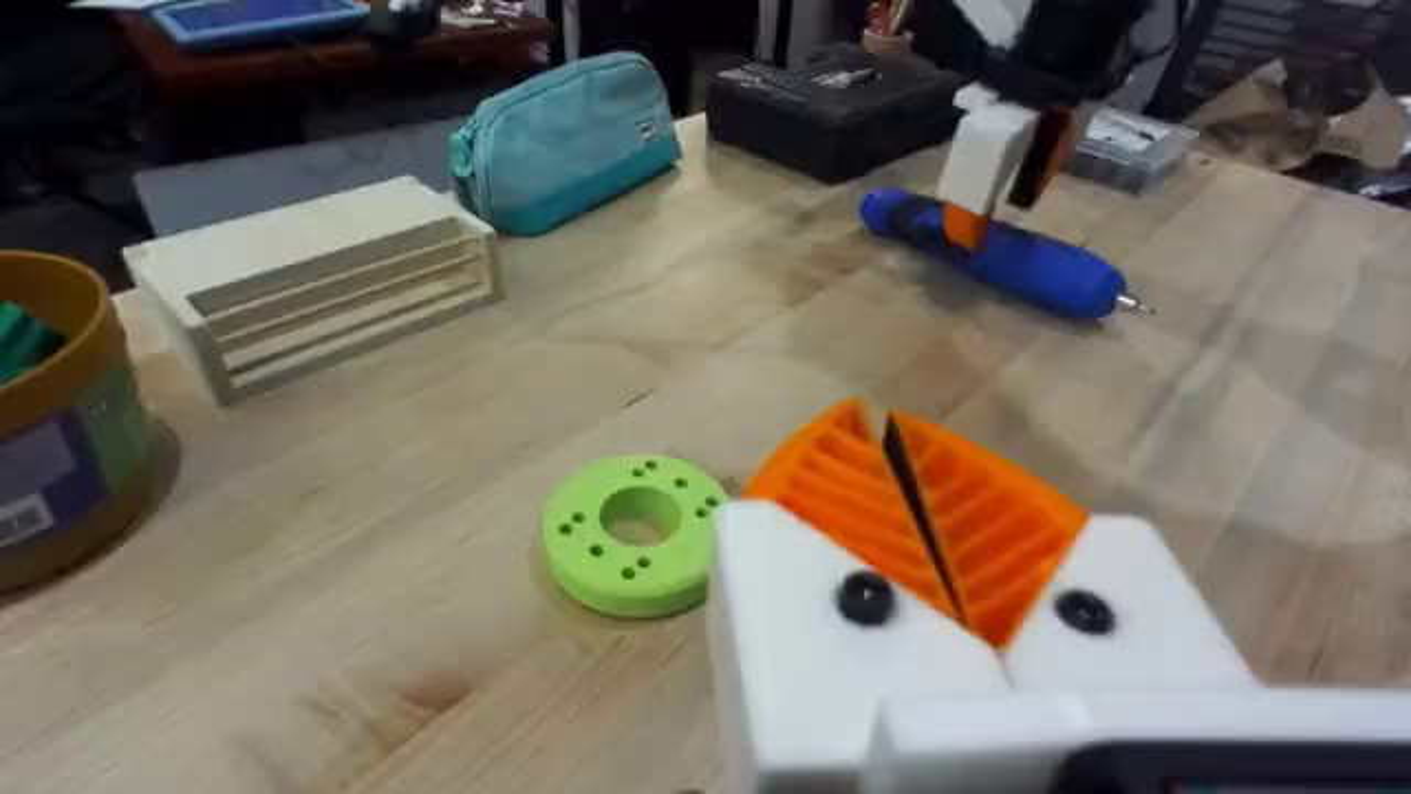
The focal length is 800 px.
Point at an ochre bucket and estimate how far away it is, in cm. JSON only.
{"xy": [76, 422], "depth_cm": 32.0}
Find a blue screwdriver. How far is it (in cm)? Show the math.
Position in the image: (1030, 265)
Edges: (860, 211), (1149, 307)
Apparent size = √((1149 − 860)² + (307 − 211)²) = 305 px
Actual size ≈ 22.0 cm
Depth = focal length × actual size / apparent size = 800 × 22.0 / 305 = 57.7 cm
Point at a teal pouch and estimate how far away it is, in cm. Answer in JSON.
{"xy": [565, 140], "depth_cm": 62.8}
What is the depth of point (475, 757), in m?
0.294
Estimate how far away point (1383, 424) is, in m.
0.488
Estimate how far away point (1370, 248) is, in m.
0.685
